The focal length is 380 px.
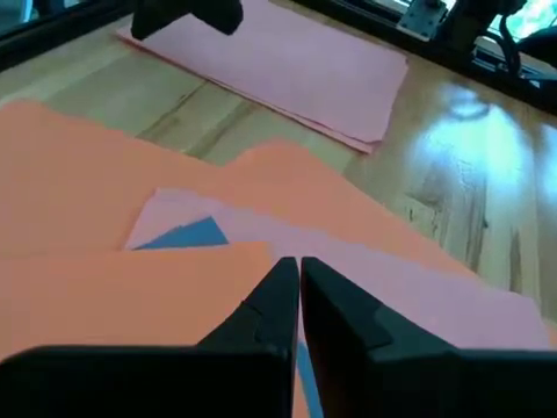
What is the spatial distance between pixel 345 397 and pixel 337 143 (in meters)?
0.327

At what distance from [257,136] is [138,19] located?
6.59 inches

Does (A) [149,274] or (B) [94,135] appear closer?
(A) [149,274]

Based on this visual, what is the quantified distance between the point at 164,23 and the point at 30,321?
29.9cm

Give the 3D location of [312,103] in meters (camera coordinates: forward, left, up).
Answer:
(0.408, -0.036, 0.113)

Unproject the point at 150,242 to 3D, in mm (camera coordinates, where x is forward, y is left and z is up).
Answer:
(248, 87, -22)

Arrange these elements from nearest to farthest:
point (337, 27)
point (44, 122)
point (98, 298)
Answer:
point (98, 298), point (44, 122), point (337, 27)

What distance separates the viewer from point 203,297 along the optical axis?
0.758ft

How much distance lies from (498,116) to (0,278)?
551mm

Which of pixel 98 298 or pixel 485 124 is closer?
pixel 98 298

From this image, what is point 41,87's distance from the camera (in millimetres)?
321

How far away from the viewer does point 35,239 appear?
0.228 meters

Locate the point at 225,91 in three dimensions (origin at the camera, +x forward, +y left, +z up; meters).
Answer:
(0.386, 0.055, 0.121)

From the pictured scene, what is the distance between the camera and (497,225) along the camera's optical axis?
0.355 m

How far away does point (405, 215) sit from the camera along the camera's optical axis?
0.331 metres

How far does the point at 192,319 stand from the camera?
220 millimetres

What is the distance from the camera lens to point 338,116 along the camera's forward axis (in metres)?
0.405

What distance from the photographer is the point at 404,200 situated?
345 mm

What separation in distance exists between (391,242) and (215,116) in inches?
7.67

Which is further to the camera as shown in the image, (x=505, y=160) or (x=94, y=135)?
(x=505, y=160)

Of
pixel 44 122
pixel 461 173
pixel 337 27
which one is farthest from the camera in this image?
pixel 337 27

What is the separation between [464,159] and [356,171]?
14.1cm

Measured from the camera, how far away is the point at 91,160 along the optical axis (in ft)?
0.923
